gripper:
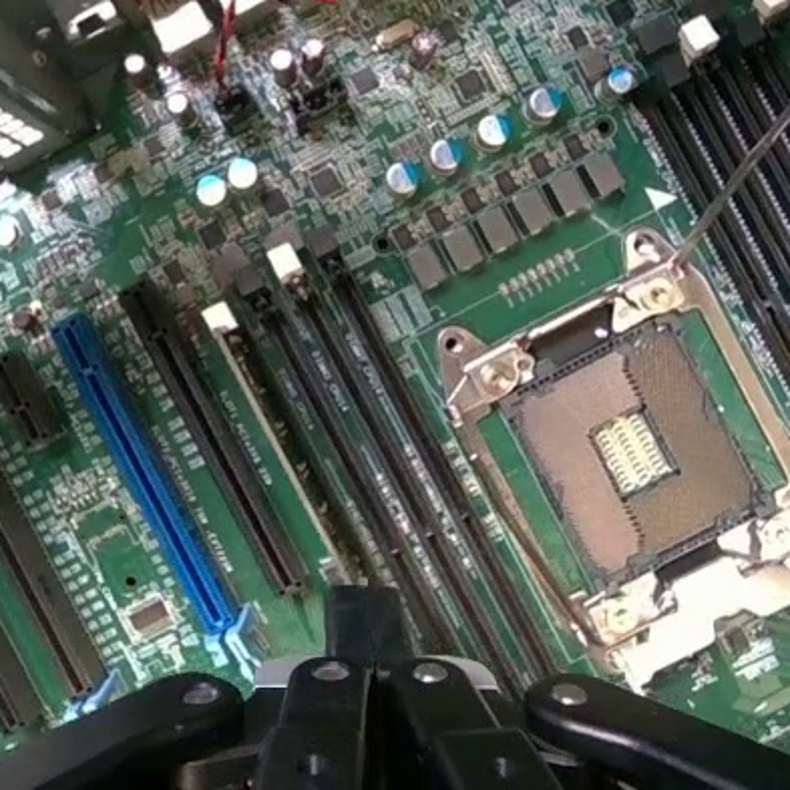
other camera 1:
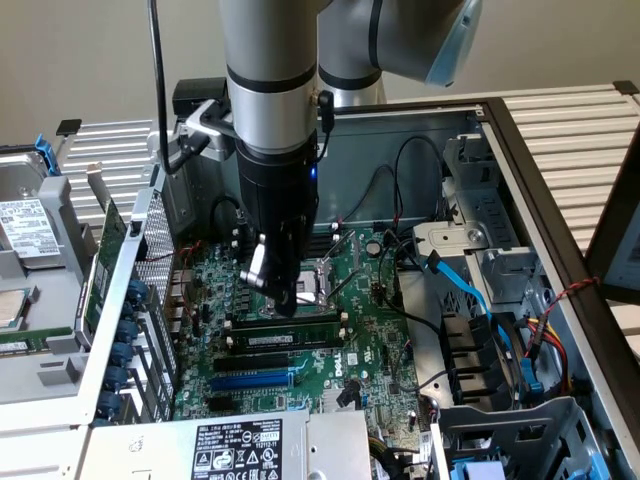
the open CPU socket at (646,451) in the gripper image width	7.8 cm
